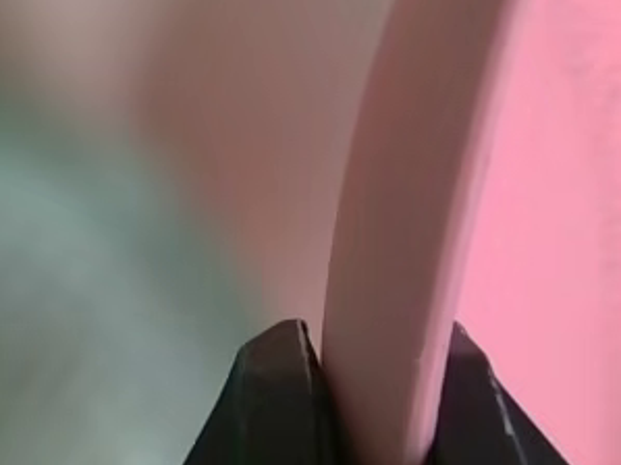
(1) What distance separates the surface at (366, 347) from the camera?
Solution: 72 mm or so.
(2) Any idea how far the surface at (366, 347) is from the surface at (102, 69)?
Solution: About 100 mm, straight-line.
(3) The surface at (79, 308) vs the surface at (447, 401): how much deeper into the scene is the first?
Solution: It's 74 mm farther away.
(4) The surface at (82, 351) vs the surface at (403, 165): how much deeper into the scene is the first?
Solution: The gap is 72 mm.
